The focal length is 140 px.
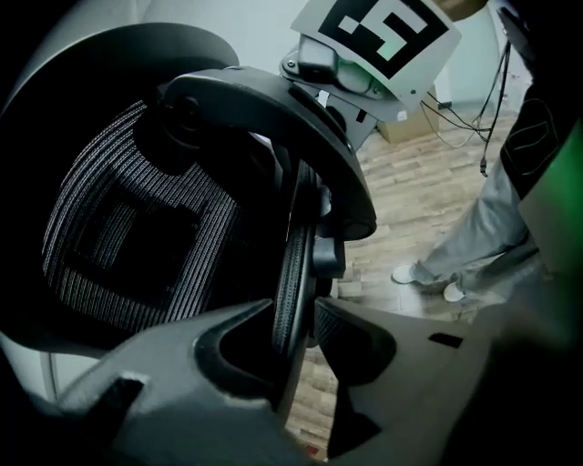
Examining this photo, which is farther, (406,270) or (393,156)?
(393,156)

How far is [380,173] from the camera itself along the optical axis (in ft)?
3.87

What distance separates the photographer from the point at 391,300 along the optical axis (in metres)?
0.73

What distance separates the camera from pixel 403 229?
86.6 cm

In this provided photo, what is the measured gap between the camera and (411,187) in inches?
36.97

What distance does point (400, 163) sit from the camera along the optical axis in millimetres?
1082

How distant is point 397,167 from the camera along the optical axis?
1086 mm

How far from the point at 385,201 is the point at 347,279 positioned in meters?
0.74

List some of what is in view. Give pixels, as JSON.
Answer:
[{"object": "backrest", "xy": [117, 227]}]

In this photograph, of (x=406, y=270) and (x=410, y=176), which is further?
(x=410, y=176)

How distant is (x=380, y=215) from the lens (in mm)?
1020

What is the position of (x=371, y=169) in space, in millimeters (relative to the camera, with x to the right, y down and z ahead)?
(837, -670, 1261)

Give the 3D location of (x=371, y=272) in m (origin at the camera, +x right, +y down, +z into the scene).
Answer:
(0.567, 0.284, 0.885)

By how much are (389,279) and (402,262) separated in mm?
150

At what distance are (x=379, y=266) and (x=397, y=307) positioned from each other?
0.30m

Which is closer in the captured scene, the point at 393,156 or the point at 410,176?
the point at 410,176

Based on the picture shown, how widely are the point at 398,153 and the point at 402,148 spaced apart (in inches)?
3.82

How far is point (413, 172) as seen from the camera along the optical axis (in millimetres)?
968
